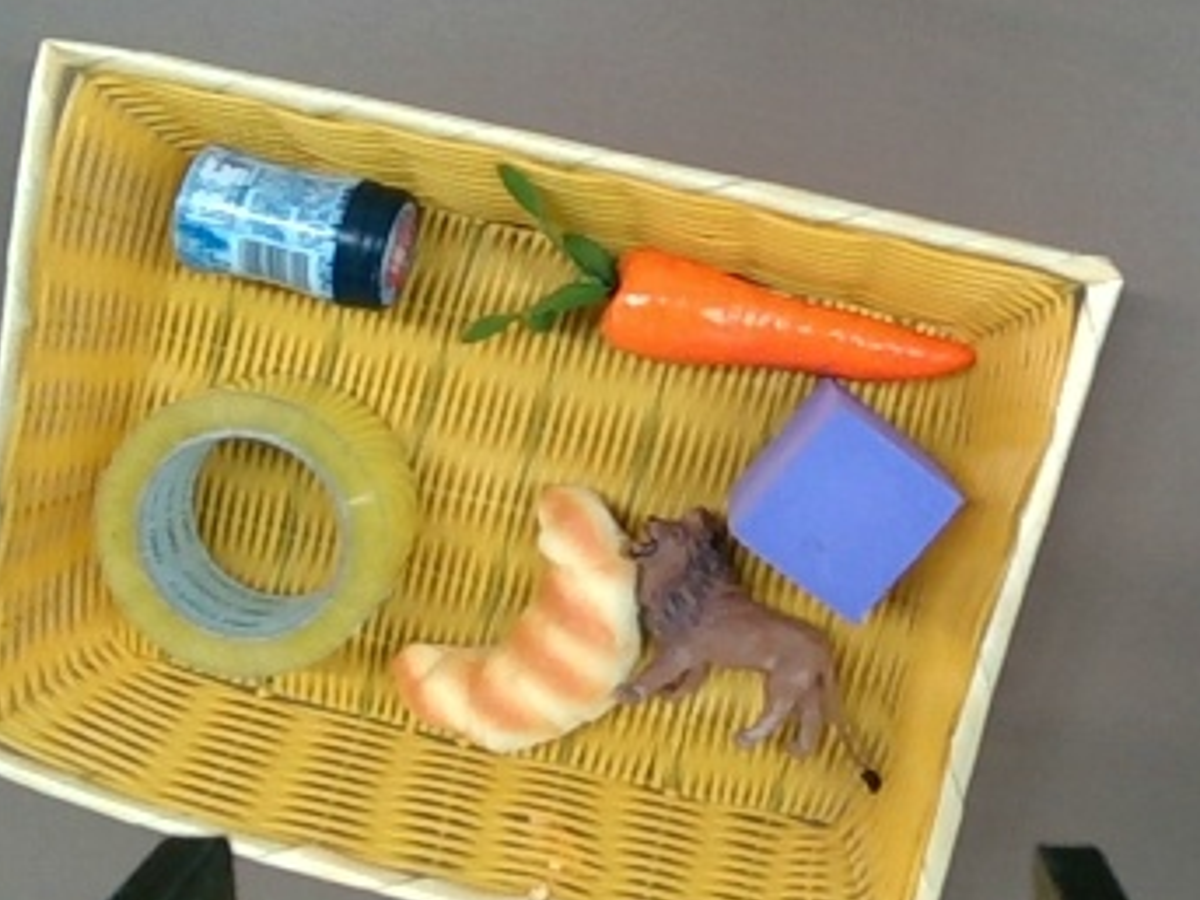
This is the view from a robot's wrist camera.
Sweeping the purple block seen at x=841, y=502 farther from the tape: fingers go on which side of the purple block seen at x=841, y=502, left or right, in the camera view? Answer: left
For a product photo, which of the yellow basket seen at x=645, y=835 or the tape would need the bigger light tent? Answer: the yellow basket
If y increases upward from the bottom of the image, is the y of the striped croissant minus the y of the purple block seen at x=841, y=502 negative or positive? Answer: negative
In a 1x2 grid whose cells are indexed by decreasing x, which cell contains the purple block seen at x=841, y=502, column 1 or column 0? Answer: column 0
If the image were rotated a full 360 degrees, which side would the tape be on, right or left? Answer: left
